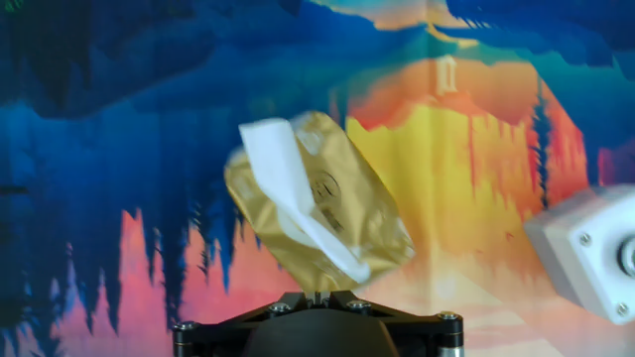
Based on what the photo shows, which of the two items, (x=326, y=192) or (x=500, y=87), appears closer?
(x=326, y=192)

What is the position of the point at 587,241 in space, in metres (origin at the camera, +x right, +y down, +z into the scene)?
(0.178, 0.038, 0.300)

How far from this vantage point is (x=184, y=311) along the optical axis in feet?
1.218

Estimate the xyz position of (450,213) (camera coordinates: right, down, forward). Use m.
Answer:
(0.107, 0.024, 0.369)

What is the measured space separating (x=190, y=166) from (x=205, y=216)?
0.142 ft

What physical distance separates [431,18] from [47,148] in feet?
1.089

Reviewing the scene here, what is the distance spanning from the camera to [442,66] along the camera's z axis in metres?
0.366

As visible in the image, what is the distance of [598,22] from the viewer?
36.8 cm

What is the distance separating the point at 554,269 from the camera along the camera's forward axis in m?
0.349

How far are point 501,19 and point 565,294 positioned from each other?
0.227 meters

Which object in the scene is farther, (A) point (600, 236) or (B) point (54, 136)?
(B) point (54, 136)

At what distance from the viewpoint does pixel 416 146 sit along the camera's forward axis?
1.197 feet

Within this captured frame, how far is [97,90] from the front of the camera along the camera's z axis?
1.209 ft

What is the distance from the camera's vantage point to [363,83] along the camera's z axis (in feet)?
1.206

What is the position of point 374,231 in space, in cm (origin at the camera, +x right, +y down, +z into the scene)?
(3.8, 3.3, 31.9)

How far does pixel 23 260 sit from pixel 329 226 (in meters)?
0.263

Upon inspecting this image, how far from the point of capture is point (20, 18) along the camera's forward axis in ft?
1.208

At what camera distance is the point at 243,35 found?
1.206 feet

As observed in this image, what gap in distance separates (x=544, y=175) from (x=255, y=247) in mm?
245

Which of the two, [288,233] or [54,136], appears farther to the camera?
[54,136]

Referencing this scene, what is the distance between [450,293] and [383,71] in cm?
19.0
